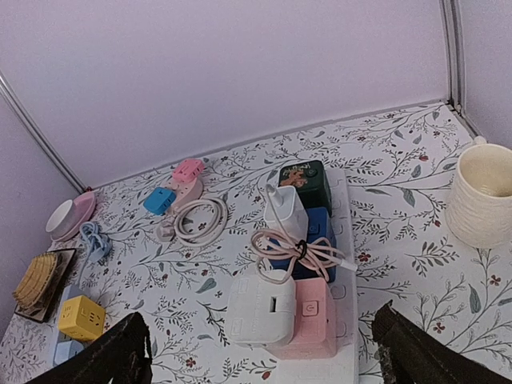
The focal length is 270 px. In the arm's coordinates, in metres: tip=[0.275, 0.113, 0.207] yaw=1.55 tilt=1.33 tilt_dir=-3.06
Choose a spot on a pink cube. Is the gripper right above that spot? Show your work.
Pink cube: at (314, 316)
Spot straight below the gripper: below the image
Offset right in the image: about 0.001 m
Offset up in the image: about 0.048 m
Image right, in the arm's axes = (cos(yaw), sin(yaw)) = (cos(1.55), sin(1.55)) = (0.021, 1.000)
Image up, in the arm's axes = (-sin(yaw), cos(yaw)) = (-1.000, 0.021)
Move = offset right * image right + offset up * image up = 0.001 * (0.021, 1.000) + 0.048 * (-1.000, 0.021) = (-0.048, 0.002) m
Target = tip + move = (0.275, 0.113) + (-0.048, 0.002) = (0.227, 0.115) m
Distance to move = sqrt((-0.048)^2 + 0.002^2) = 0.048 m
Lined up (within 0.02 m)? 0.048 >= 0.02, so no
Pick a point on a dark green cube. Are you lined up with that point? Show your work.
Dark green cube: at (304, 176)
Spot straight below the gripper: below the image
Offset right in the image: about 0.015 m
Offset up in the image: about 0.218 m
Image right, in the arm's axes = (cos(yaw), sin(yaw)) = (cos(1.55), sin(1.55)) = (0.021, 1.000)
Image up, in the arm's axes = (-sin(yaw), cos(yaw)) = (-1.000, 0.021)
Move = offset right * image right + offset up * image up = 0.015 * (0.021, 1.000) + 0.218 * (-1.000, 0.021) = (-0.218, 0.020) m
Target = tip + move = (0.275, 0.113) + (-0.218, 0.020) = (0.057, 0.133) m
Distance to move = sqrt((-0.218)^2 + 0.020^2) = 0.219 m
Lined up (within 0.02 m)? 0.219 >= 0.02, so no
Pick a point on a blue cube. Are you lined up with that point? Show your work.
Blue cube: at (322, 228)
Spot straight below the gripper: below the image
Offset right in the image: about 0.021 m
Offset up in the image: about 0.134 m
Image right, in the arm's axes = (cos(yaw), sin(yaw)) = (cos(1.55), sin(1.55)) = (0.021, 1.000)
Image up, in the arm's axes = (-sin(yaw), cos(yaw)) = (-1.000, 0.021)
Move = offset right * image right + offset up * image up = 0.021 * (0.021, 1.000) + 0.134 * (-1.000, 0.021) = (-0.134, 0.024) m
Target = tip + move = (0.275, 0.113) + (-0.134, 0.024) = (0.141, 0.137) m
Distance to move = sqrt((-0.134)^2 + 0.024^2) = 0.136 m
Lined up (within 0.02 m)? 0.136 >= 0.02, so no
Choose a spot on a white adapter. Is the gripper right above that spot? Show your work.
White adapter: at (260, 307)
Spot straight below the gripper: below the image
Offset right in the image: about -0.038 m
Offset up in the image: about 0.057 m
Image right, in the arm's axes = (cos(yaw), sin(yaw)) = (cos(1.55), sin(1.55)) = (0.021, 1.000)
Image up, in the arm's axes = (-sin(yaw), cos(yaw)) = (-1.000, 0.021)
Move = offset right * image right + offset up * image up = -0.038 * (0.021, 1.000) + 0.057 * (-1.000, 0.021) = (-0.058, -0.037) m
Target = tip + move = (0.275, 0.113) + (-0.058, -0.037) = (0.217, 0.076) m
Distance to move = sqrt((-0.058)^2 + (-0.037)^2) = 0.069 m
Lined up (within 0.02 m)? 0.069 >= 0.02, so no
